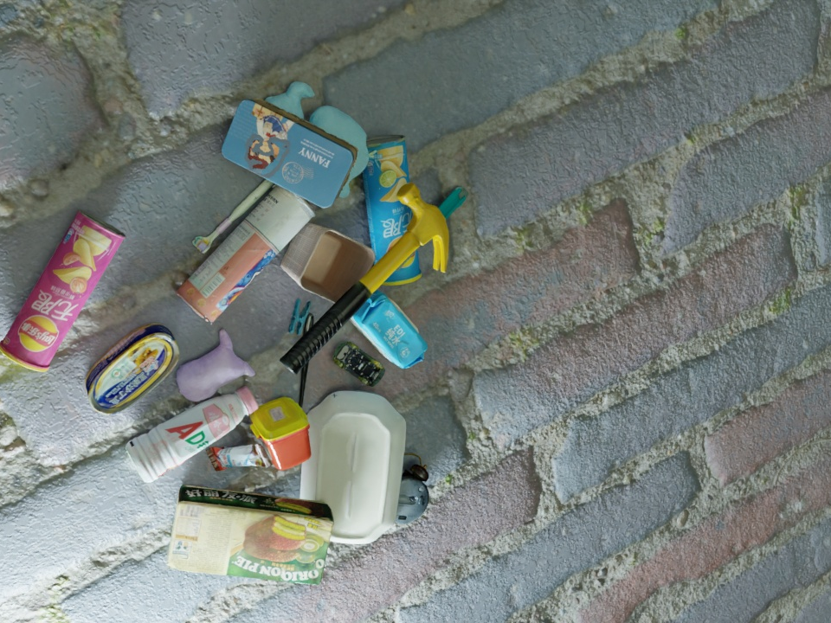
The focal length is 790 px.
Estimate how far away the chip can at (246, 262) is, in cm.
111.1
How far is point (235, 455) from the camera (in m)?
1.184
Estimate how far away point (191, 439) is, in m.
1.130
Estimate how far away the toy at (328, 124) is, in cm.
109.8
